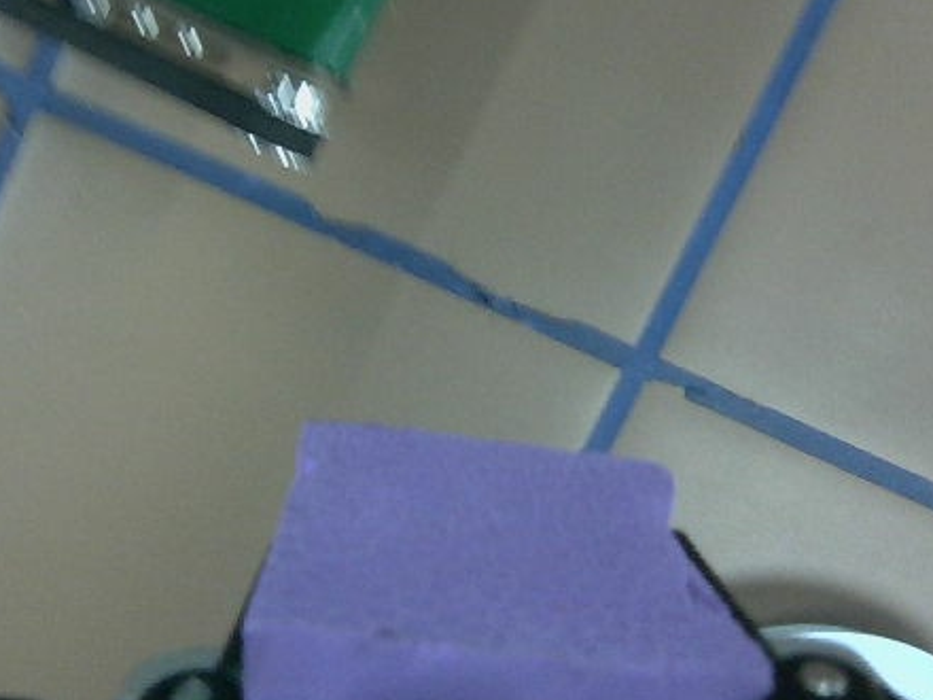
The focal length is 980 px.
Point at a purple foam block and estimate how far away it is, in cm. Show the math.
Pixel: (461, 590)
Edge pixels: (259, 582), (707, 582)
Apparent size = 707 - 259 = 448 px
Actual size ≈ 6.1 cm
Distance from the camera = focal length * actual size / apparent size = 980 * 6.1 / 448 = 13.3 cm
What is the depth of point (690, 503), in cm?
37.2
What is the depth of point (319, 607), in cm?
11.6
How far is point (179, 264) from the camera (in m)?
0.351
